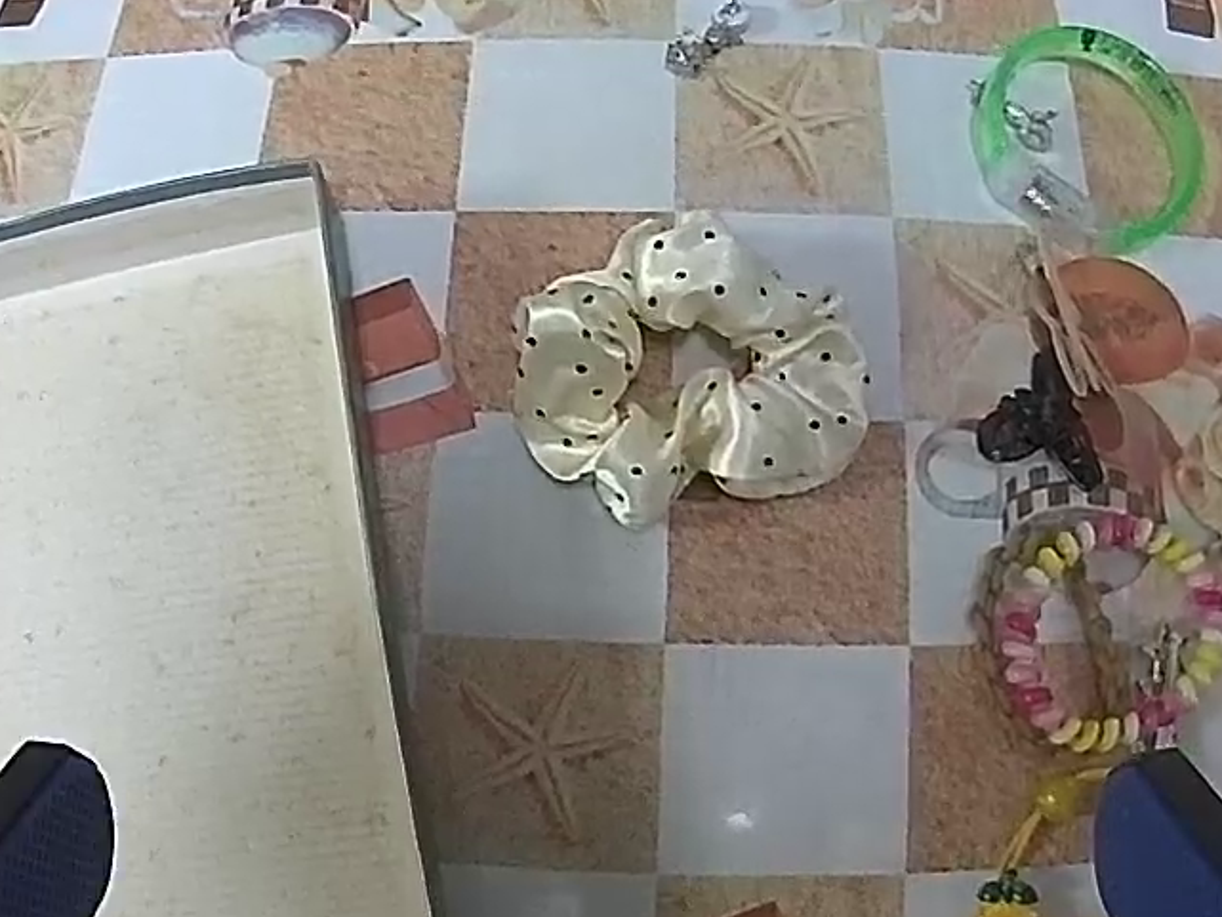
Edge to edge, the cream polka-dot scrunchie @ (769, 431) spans 0.095 meters.
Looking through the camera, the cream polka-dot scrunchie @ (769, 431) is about 0.303 meters away.
